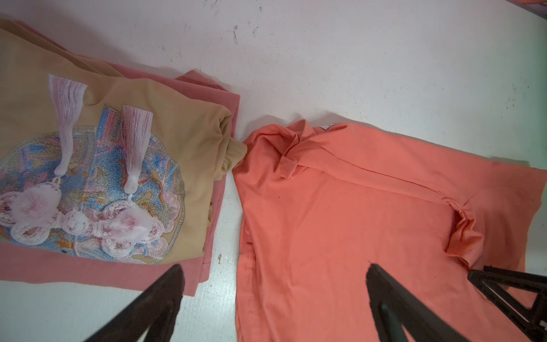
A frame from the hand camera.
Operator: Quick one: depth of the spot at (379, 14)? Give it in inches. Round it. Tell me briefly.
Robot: Somewhere near 12 inches.
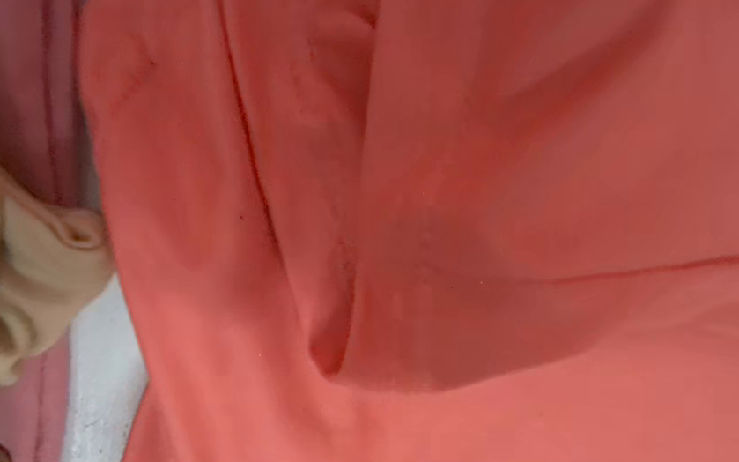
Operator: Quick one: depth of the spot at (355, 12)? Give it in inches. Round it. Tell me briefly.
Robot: Somewhere near 5 inches.
